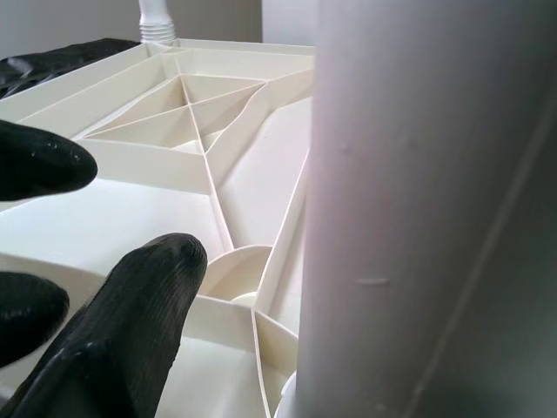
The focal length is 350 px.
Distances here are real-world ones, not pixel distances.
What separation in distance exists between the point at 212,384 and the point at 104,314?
6.4 centimetres

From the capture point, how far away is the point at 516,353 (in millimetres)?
65

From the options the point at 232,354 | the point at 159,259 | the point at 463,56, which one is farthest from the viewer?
the point at 232,354

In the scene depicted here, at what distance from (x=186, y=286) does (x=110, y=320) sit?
0.019 metres

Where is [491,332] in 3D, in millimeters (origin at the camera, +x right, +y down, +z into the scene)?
(39, 23, 64)

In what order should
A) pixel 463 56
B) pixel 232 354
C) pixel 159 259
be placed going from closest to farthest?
pixel 463 56, pixel 159 259, pixel 232 354

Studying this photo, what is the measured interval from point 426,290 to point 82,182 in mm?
119

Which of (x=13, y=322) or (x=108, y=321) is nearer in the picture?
(x=108, y=321)

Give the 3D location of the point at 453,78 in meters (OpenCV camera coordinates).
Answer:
(0.026, -0.019, 0.051)

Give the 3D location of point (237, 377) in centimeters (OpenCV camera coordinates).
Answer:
(-1.3, 5.6, 11.4)

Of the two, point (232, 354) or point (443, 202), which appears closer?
point (443, 202)

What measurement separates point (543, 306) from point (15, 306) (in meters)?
0.114

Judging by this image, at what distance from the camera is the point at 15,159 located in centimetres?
11.1

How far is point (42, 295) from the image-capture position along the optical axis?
91 millimetres

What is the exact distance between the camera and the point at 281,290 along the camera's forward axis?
14.2 centimetres

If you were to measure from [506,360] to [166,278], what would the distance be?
69mm

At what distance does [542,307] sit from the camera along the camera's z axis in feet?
0.198

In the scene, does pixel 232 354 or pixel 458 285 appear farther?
pixel 232 354

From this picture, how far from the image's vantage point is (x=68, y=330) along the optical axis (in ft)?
0.207

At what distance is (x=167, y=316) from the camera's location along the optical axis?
0.223 ft

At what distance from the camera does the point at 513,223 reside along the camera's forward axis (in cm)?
5.6

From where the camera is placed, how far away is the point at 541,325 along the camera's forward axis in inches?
2.43
